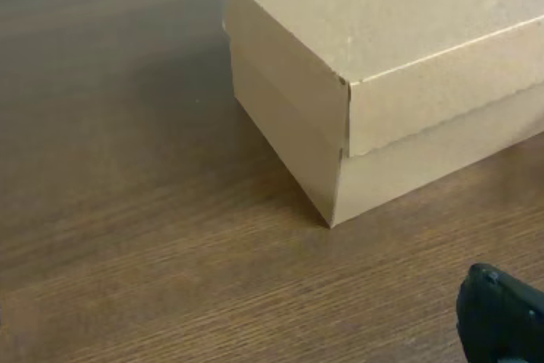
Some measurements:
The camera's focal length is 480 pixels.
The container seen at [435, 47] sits 164 mm from the gripper's fingertips.
